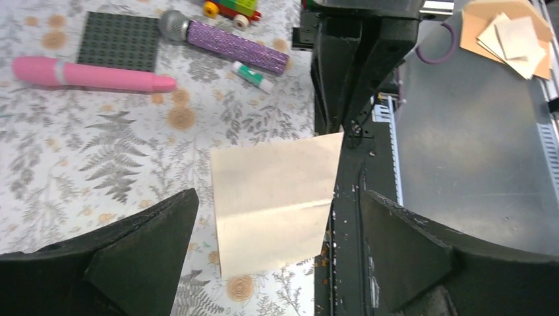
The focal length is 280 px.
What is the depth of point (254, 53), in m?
0.51
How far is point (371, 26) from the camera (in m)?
0.15
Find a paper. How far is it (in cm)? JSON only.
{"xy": [272, 178], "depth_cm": 19.8}
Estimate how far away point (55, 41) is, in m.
0.49
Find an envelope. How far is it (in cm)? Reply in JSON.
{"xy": [484, 16], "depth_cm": 66.4}
